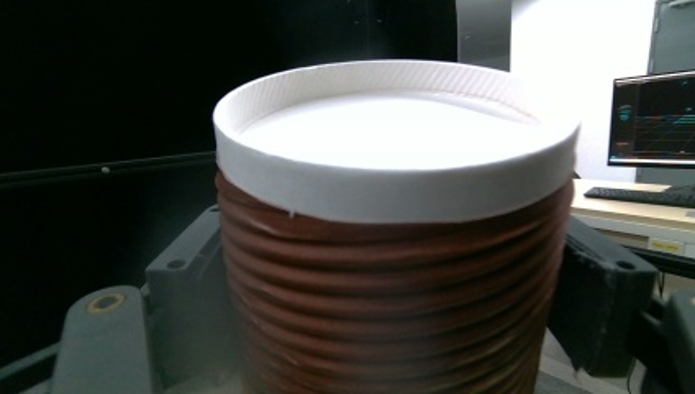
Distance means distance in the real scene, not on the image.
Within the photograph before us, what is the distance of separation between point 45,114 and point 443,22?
132.7cm

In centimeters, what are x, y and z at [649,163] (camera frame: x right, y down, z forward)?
(119.5, -13.5, 138.7)

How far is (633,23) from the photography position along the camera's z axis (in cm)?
328.8

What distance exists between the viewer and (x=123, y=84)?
3.498 feet

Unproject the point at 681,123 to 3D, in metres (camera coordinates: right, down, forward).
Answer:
(1.229, -0.270, 1.297)

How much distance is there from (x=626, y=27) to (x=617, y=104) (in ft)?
8.910

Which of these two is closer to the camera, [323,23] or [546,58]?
[323,23]

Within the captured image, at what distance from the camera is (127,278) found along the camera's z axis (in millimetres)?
1127

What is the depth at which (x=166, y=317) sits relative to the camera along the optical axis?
6.8 cm

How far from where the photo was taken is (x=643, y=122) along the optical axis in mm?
1387

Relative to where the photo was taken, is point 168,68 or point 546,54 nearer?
point 168,68

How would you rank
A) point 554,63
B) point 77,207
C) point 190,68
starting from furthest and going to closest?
1. point 554,63
2. point 190,68
3. point 77,207

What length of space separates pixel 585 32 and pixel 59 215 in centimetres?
451.7

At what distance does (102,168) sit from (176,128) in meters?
0.248

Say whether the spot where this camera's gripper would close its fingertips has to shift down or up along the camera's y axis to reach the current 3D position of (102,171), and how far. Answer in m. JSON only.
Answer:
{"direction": "up", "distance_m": 0.086}

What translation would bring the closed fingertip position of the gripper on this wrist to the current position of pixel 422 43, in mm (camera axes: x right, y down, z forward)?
(293, -621, 1297)

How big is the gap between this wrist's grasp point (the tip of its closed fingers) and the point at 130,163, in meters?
1.203

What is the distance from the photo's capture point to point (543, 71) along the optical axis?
13.108 feet

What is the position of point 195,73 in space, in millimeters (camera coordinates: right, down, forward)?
(-504, -418, 1188)

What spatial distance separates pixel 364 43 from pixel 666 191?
4.449 feet

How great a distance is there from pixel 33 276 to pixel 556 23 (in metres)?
4.713

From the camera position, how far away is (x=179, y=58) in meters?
1.149

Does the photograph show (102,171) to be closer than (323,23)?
Yes

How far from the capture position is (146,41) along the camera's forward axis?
1086 mm

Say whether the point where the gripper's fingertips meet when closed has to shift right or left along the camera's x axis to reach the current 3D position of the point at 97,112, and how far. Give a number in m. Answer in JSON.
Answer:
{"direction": "left", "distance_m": 0.740}

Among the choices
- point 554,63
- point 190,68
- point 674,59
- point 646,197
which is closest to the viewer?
point 190,68

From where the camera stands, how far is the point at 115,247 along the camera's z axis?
1099 mm
